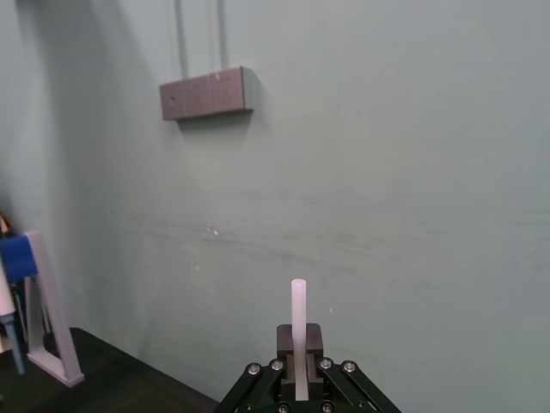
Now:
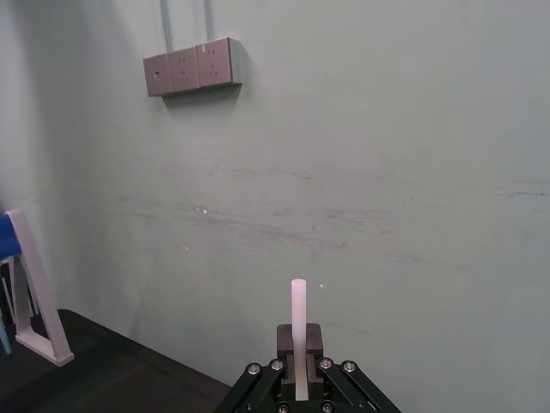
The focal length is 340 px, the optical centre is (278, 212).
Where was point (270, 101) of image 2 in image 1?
[280, 126]
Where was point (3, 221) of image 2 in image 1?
[21, 242]
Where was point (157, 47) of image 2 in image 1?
[173, 74]
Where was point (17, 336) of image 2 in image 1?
[29, 355]
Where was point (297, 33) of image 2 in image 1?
[308, 63]
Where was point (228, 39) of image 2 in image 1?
[241, 67]
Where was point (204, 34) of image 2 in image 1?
[219, 63]
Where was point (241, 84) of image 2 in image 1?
[253, 110]
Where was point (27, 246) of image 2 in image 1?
[43, 266]
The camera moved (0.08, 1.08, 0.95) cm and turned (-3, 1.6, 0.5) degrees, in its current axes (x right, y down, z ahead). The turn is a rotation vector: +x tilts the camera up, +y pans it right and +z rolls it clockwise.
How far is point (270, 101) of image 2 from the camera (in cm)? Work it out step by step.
Same point in image 1: (280, 126)
Lens distortion: small
Without the rotation = (280, 126) rotated by (3, -1.6, -0.5) degrees = (270, 107)
Shift in y = 107 - 101 = 6 px, too small to triangulate
Depth by eye ~ 69.3 cm
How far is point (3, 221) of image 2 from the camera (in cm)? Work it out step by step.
Same point in image 1: (21, 242)
Lens distortion: small
Without the rotation = (21, 242) rotated by (3, -1.6, -0.5) degrees = (7, 227)
Shift in y = 227 - 221 = 6 px, too small to triangulate
Depth by eye ~ 55.3 cm
